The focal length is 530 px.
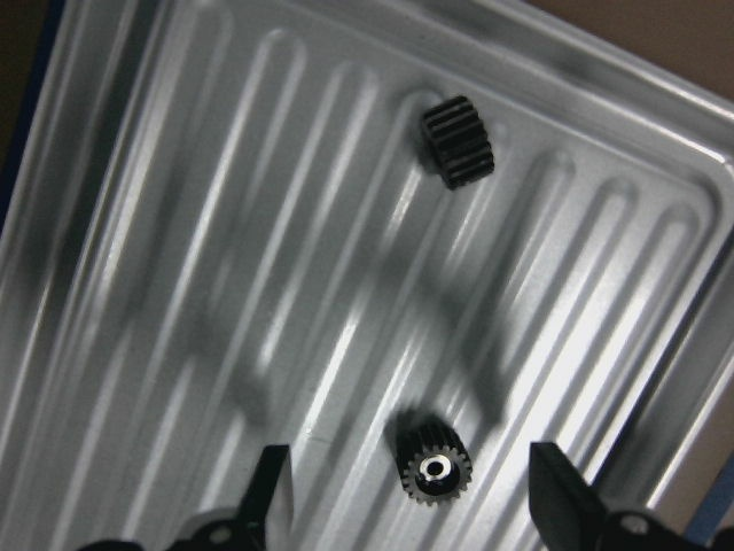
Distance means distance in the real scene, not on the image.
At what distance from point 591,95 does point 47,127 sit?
0.14 m

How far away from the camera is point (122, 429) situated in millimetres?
163

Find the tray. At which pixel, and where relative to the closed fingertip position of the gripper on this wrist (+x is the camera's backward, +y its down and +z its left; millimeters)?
[138, 288], offset (7, -54, 78)

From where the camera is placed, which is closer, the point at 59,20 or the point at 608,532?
the point at 608,532

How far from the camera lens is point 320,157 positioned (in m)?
0.15

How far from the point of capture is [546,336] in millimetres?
159

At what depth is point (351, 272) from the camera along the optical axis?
154 mm

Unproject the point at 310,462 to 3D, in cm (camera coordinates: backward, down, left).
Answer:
(-16.7, 5.8, 1.9)

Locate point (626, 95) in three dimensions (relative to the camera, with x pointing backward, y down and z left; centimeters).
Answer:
(-14.3, -4.8, -6.9)

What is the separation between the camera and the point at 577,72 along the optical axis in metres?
0.14

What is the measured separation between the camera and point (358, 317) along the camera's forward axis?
157mm

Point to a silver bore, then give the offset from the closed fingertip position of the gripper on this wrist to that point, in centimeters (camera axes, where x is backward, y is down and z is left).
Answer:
(434,465), offset (-0.1, 0.0, -0.8)

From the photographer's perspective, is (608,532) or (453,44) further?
(453,44)

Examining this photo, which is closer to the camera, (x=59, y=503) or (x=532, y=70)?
(x=532, y=70)

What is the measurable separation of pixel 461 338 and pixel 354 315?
0.107 feet

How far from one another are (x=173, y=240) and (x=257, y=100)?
0.149 ft

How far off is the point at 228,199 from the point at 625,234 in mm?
113

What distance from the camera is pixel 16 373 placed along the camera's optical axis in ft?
0.51

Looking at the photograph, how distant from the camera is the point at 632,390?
0.16m
